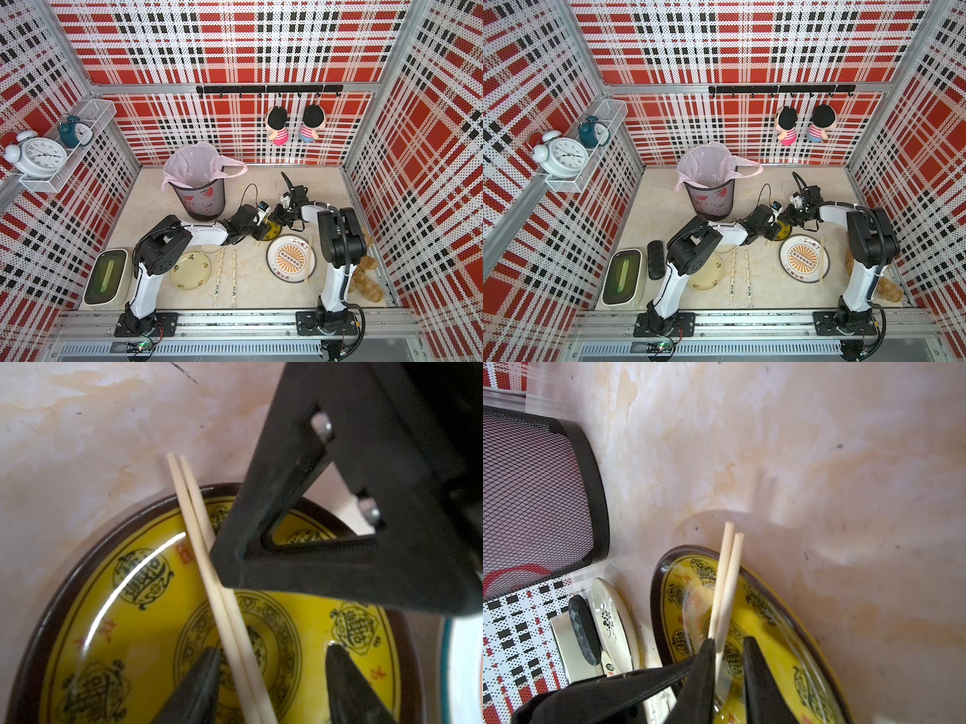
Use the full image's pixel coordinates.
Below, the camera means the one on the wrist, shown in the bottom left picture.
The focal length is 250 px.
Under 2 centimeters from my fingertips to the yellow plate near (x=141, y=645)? No.
